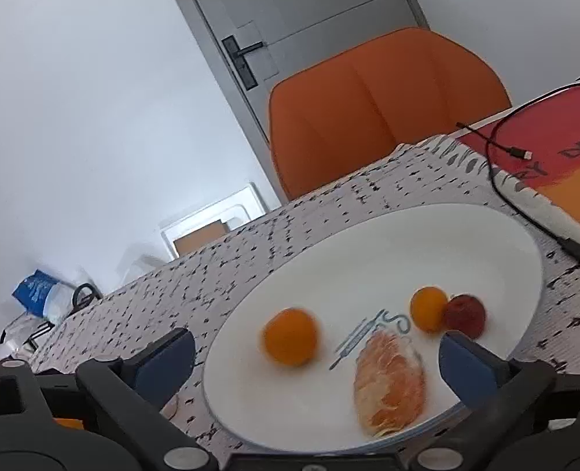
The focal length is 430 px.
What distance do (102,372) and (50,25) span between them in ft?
6.577

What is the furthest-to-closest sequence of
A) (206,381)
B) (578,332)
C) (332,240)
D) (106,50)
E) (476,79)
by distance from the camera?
(106,50), (476,79), (332,240), (206,381), (578,332)

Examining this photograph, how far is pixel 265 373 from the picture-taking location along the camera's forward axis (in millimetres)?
261

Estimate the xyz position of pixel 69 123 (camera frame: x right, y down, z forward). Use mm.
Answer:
(-979, -489, 1693)

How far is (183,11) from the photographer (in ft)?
5.058

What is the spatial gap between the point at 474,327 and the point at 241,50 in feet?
5.365

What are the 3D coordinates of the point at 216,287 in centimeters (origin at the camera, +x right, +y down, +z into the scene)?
(-7.7, 5.5, 45.1)

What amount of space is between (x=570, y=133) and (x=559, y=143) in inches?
1.03

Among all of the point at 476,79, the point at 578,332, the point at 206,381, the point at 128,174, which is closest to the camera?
the point at 578,332

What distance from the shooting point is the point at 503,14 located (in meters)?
1.001

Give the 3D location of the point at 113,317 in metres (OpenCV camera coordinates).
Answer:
(-0.232, 0.108, 0.528)

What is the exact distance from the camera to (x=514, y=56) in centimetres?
107.2

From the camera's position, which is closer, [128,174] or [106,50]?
[106,50]

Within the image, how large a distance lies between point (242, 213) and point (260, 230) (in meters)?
1.303

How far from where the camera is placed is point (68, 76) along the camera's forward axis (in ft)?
5.311

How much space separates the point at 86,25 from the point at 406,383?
6.248ft

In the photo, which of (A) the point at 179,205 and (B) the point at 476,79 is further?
(A) the point at 179,205

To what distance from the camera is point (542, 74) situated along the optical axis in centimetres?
97.9

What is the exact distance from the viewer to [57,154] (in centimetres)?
173.8

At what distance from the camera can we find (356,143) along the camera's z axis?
31.38 inches

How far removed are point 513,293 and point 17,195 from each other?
7.077 ft

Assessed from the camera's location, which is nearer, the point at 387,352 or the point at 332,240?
the point at 387,352

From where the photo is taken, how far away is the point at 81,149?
1739 millimetres
